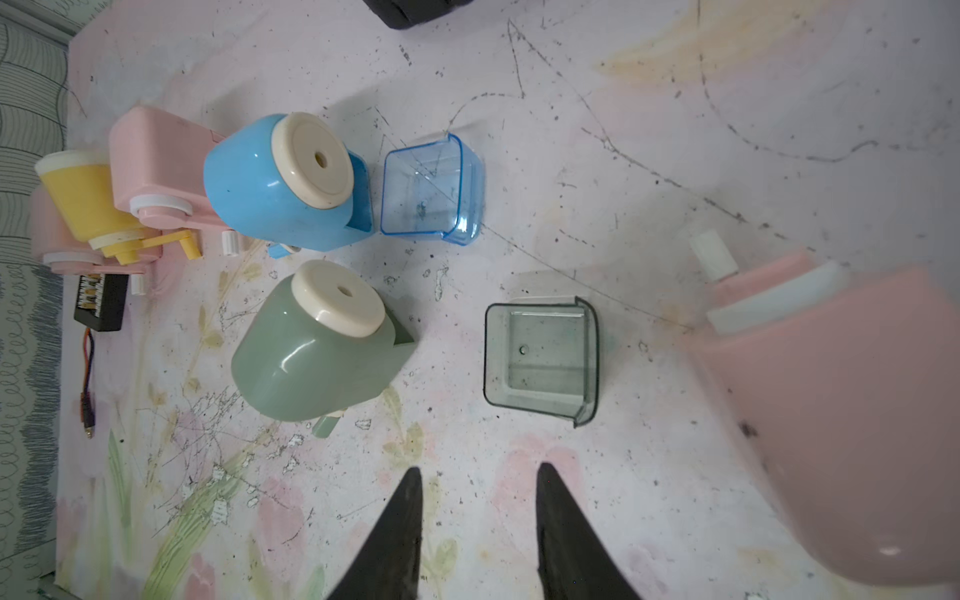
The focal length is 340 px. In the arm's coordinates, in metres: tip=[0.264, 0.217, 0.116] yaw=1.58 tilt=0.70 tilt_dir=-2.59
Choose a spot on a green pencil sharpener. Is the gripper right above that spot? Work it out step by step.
Green pencil sharpener: at (312, 347)
Spot straight below the gripper: (551, 413)
Gap right in the picture ≈ -0.095 m
Gap up in the picture ≈ 0.034 m
Picture right, in the arm's axes = (cos(yaw), sin(yaw)) = (cos(1.58), sin(1.58)) = (-0.009, 1.000)
Picture up, in the arm's axes = (-sin(yaw), cos(yaw)) = (-1.000, -0.009)
Move = gap right × picture right + gap up × picture up = -0.095 × (-0.009, 1.000) + 0.034 × (-1.000, -0.009) = (-0.033, -0.095) m
New position = tip + move = (0.264, 0.217) + (-0.033, -0.095) = (0.231, 0.122) m
Length of the move = √((-0.033)² + (-0.095)²) = 0.101 m
Lined up (within 0.02 m)? 0.101 ≥ 0.02, so no
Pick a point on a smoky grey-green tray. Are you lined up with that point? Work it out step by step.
Smoky grey-green tray: at (540, 358)
Spot straight below the gripper: (551, 413)
Gap right in the picture ≈ -0.005 m
Gap up in the picture ≈ 0.028 m
Picture right, in the arm's axes = (cos(yaw), sin(yaw)) = (cos(1.58), sin(1.58)) = (-0.009, 1.000)
Picture up, in the arm's axes = (-sin(yaw), cos(yaw)) = (-1.000, -0.009)
Move = gap right × picture right + gap up × picture up = -0.005 × (-0.009, 1.000) + 0.028 × (-1.000, -0.009) = (-0.028, -0.005) m
New position = tip + move = (0.264, 0.217) + (-0.028, -0.005) = (0.236, 0.212) m
Length of the move = √((-0.028)² + (-0.005)²) = 0.028 m
Lined up (within 0.02 m)? 0.028 ≥ 0.02, so no
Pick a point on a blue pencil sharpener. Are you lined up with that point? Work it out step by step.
Blue pencil sharpener: at (281, 188)
Spot straight below the gripper: (551, 413)
Gap right in the picture ≈ -0.122 m
Gap up in the picture ≈ 0.111 m
Picture right, in the arm's axes = (cos(yaw), sin(yaw)) = (cos(1.58), sin(1.58)) = (-0.009, 1.000)
Picture up, in the arm's axes = (-sin(yaw), cos(yaw)) = (-1.000, -0.009)
Move = gap right × picture right + gap up × picture up = -0.122 × (-0.009, 1.000) + 0.111 × (-1.000, -0.009) = (-0.110, -0.123) m
New position = tip + move = (0.264, 0.217) + (-0.110, -0.123) = (0.154, 0.094) m
Length of the move = √((-0.110)² + (-0.123)²) = 0.165 m
Lined up (within 0.02 m)? 0.165 ≥ 0.02, so no
